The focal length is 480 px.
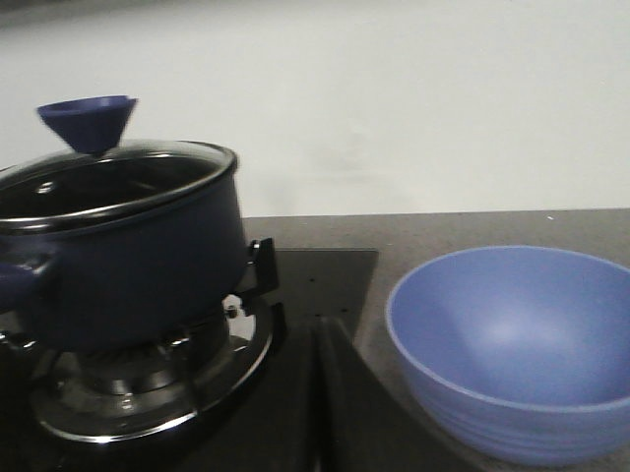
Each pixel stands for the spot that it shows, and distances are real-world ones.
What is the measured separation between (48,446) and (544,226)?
18.93 inches

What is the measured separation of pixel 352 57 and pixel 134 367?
385mm

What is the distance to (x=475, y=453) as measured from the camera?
0.27m

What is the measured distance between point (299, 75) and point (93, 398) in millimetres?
389

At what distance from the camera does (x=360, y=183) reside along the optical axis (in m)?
0.59

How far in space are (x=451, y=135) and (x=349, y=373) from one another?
1.639 ft

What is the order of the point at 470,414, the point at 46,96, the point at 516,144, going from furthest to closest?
the point at 46,96, the point at 516,144, the point at 470,414

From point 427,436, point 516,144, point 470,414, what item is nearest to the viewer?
point 427,436

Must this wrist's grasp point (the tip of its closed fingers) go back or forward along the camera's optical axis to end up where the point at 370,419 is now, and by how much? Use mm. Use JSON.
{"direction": "back", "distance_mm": 44}

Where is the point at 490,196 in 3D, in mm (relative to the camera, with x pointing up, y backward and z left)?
(35, -569, -202)

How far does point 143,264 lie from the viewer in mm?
275

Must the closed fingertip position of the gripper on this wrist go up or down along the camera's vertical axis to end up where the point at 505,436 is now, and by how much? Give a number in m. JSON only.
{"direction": "down", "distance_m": 0.066}

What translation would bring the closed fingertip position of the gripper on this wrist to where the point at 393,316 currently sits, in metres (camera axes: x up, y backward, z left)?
(-0.021, -0.165, -0.043)

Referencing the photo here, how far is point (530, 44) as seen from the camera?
0.49 meters

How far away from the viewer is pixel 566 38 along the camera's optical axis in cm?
48.6

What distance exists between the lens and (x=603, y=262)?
29.5 centimetres

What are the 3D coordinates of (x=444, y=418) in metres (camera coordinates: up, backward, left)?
(-0.095, -0.239, -0.062)

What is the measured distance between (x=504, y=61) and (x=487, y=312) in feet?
0.97

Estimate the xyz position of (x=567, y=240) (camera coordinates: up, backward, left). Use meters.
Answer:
(-0.014, -0.481, -0.246)

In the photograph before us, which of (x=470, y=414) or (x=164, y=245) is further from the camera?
(x=164, y=245)

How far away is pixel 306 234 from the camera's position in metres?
0.57

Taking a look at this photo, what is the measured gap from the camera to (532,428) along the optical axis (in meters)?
0.22

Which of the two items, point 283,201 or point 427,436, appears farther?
point 283,201

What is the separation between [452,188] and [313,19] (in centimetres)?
24.8

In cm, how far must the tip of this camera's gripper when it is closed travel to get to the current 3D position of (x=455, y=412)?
14.1

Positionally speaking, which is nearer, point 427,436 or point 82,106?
point 427,436

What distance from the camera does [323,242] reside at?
1.788 feet
